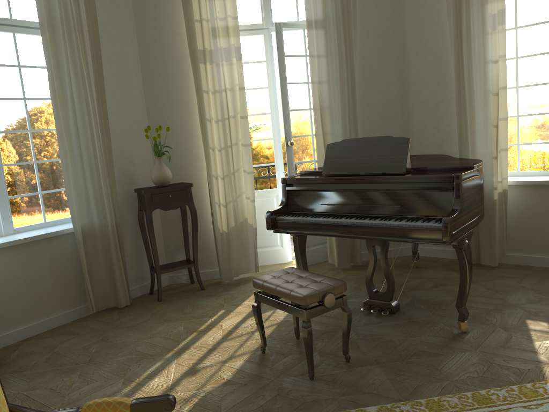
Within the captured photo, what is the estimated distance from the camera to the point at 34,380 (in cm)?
330

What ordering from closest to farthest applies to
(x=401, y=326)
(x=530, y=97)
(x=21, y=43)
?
1. (x=401, y=326)
2. (x=21, y=43)
3. (x=530, y=97)

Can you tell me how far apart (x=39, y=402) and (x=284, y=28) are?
410cm

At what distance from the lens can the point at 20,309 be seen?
4056mm

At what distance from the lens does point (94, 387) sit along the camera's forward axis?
3.13 metres

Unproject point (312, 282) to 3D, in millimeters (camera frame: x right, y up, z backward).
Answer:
(248, -494, -3076)

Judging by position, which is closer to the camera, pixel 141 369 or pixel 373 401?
pixel 373 401

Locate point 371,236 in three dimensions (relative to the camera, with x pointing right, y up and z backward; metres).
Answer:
(0.69, -0.22, -3.37)

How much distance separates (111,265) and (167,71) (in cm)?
207

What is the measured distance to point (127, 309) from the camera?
457 cm

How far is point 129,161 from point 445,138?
3.32 metres

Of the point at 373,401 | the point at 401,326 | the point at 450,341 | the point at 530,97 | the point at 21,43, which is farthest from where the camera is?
the point at 530,97

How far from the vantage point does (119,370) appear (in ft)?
10.9

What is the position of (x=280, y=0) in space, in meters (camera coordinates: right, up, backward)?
(0.07, 2.29, -5.30)

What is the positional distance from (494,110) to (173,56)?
10.6 feet

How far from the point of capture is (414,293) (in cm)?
428

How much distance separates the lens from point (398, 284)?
4.56 m

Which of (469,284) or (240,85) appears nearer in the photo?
(469,284)

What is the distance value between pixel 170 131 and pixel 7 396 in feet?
9.49

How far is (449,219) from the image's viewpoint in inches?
117

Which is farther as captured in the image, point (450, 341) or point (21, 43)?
point (21, 43)

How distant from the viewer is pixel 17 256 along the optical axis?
403cm

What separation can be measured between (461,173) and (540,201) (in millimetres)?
1962
